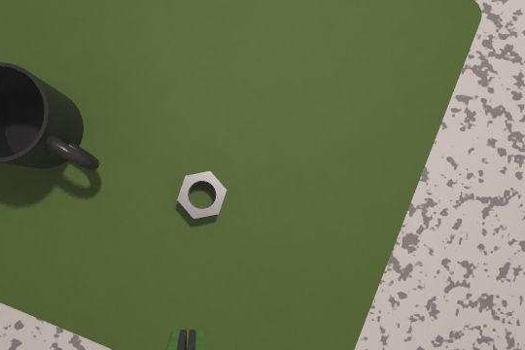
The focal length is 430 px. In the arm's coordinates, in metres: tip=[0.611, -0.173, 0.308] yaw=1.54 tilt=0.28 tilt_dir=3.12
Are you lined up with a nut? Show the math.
Nut: at (186, 194)
Going straight down, the gripper lands at: (207, 250)
Gap right in the picture ≈ -0.018 m
Gap up in the picture ≈ 0.051 m
Picture right, in the arm's axes = (cos(yaw), sin(yaw)) = (cos(1.54), sin(1.54)) = (0.031, 1.000)
Picture up, in the arm's axes = (-sin(yaw), cos(yaw)) = (-1.000, 0.031)
Move = gap right × picture right + gap up × picture up = -0.018 × (0.031, 1.000) + 0.051 × (-1.000, 0.031) = (-0.052, -0.016) m
Goal = tip + move = (0.611, -0.173) + (-0.052, -0.016) = (0.559, -0.189) m
Distance to move = √((-0.052)² + (-0.016)²) = 0.054 m
Lined up (within 0.02 m)? 0.054 ≥ 0.02, so no
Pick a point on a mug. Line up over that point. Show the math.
Mug: at (15, 118)
Going straight down, the gripper lands at: (207, 250)
Gap right in the picture ≈ -0.178 m
Gap up in the picture ≈ 0.122 m
Picture right, in the arm's axes = (cos(yaw), sin(yaw)) = (cos(1.54), sin(1.54)) = (0.031, 1.000)
Picture up, in the arm's axes = (-sin(yaw), cos(yaw)) = (-1.000, 0.031)
Move = gap right × picture right + gap up × picture up = -0.178 × (0.031, 1.000) + 0.122 × (-1.000, 0.031) = (-0.128, -0.174) m
Goal = tip + move = (0.611, -0.173) + (-0.128, -0.174) = (0.483, -0.347) m
Distance to move = √((-0.128)² + (-0.174)²) = 0.216 m
Lined up before moving (within 0.02 m)? 0.216 ≥ 0.02, so no
